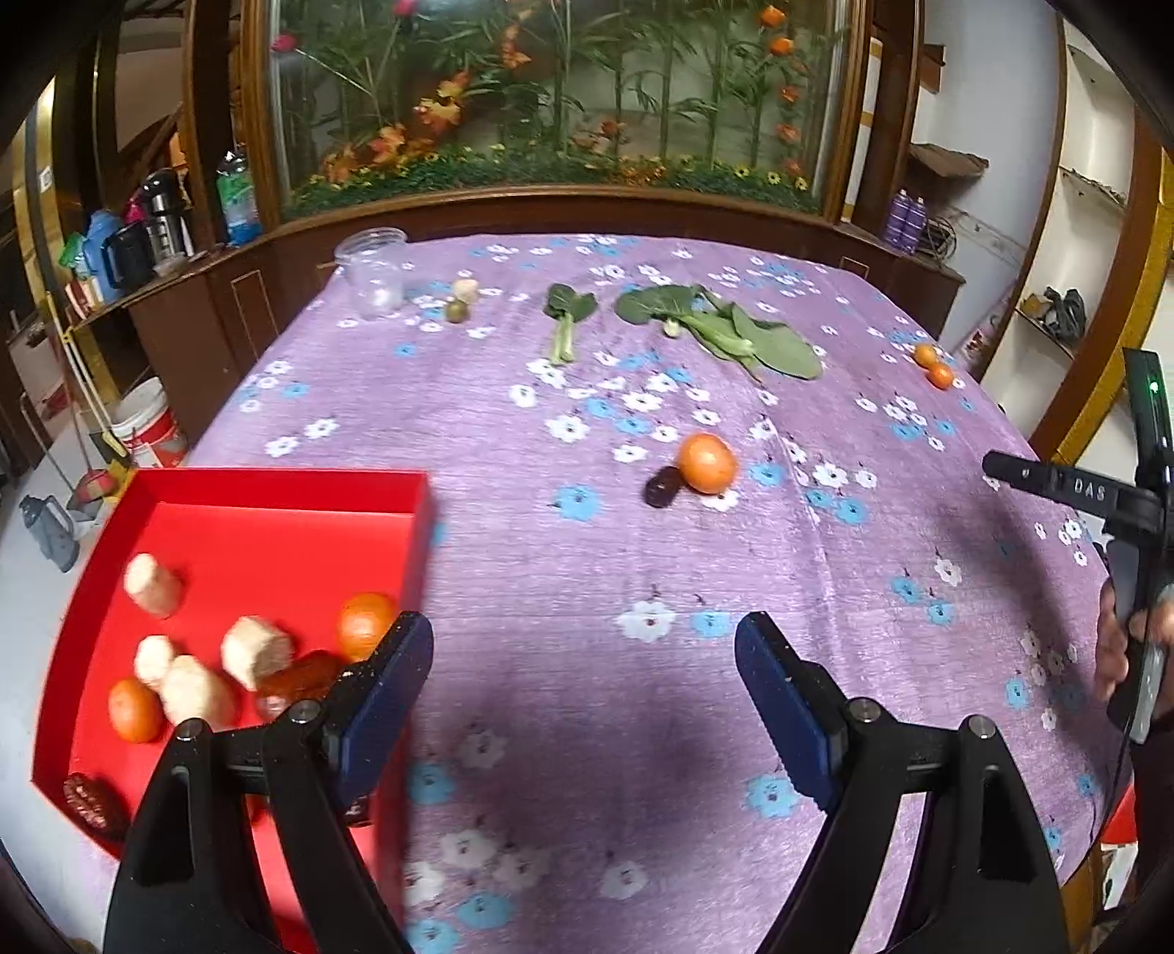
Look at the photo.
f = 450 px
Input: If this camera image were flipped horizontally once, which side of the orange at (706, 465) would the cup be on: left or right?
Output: Right.
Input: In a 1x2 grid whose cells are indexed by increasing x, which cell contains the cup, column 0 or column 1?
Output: Column 0.
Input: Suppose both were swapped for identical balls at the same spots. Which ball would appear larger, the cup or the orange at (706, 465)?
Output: The orange.
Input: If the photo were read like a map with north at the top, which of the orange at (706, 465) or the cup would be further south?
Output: The orange.
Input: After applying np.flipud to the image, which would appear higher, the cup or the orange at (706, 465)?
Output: The orange.
